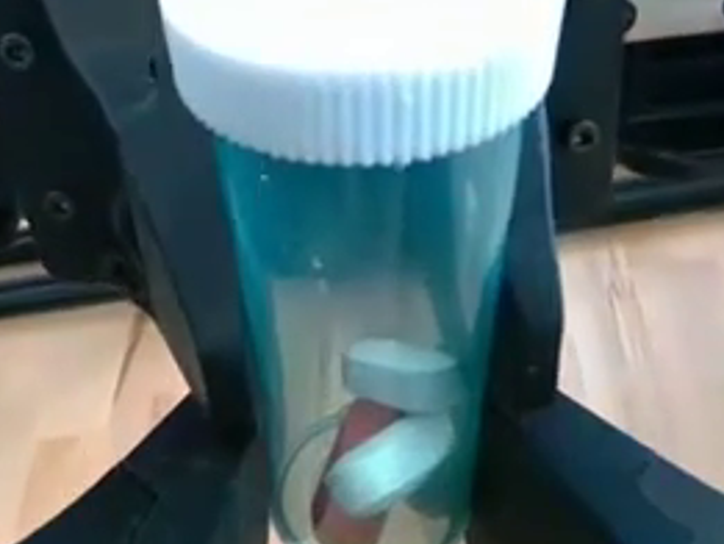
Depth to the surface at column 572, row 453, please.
3 inches.
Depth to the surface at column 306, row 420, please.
3 inches.
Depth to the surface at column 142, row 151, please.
4 inches.
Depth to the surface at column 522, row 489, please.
3 inches.
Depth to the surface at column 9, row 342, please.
23 inches.
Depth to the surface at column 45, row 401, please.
22 inches.
